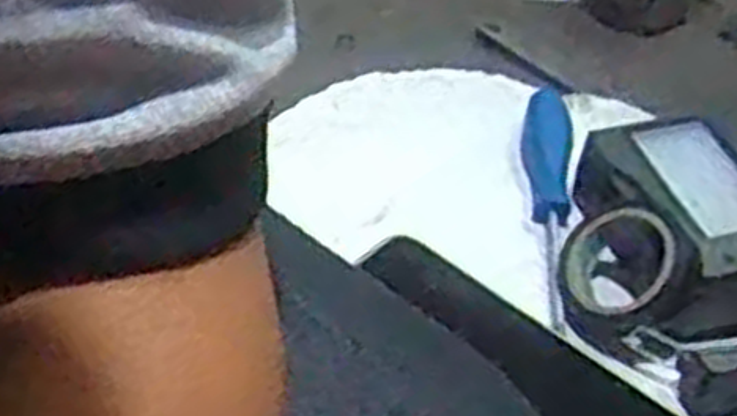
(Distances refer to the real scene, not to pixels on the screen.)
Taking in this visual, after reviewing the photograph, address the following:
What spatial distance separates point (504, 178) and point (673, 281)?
0.093m

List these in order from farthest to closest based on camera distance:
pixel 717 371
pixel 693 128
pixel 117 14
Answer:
pixel 693 128 > pixel 717 371 > pixel 117 14

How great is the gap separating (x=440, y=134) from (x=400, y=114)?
0.027 metres

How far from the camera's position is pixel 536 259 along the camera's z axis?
1.835 ft

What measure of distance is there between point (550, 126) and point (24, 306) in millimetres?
423

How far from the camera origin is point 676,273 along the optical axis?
0.526m

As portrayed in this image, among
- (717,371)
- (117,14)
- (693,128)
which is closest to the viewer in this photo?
(117,14)

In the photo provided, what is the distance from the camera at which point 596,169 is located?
1.856ft

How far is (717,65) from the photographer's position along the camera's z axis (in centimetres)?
111.0

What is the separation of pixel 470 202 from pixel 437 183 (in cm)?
2.5

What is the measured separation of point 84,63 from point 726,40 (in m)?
1.055

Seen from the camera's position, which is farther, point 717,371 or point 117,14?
point 717,371

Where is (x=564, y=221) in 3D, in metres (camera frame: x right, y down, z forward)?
(0.087, 0.005, 0.566)

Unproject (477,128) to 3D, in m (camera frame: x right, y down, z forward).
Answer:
(0.053, -0.039, 0.607)

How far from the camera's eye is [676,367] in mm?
505

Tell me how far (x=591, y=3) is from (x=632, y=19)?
0.039 m

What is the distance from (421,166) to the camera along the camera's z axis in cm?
62.0

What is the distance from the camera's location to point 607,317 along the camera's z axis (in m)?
0.522

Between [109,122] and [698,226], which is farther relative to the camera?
[698,226]

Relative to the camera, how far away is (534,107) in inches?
23.75

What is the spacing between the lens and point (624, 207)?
0.538m

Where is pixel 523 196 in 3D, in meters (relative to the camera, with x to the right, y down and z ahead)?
(0.070, -0.006, 0.573)

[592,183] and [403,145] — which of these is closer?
[592,183]
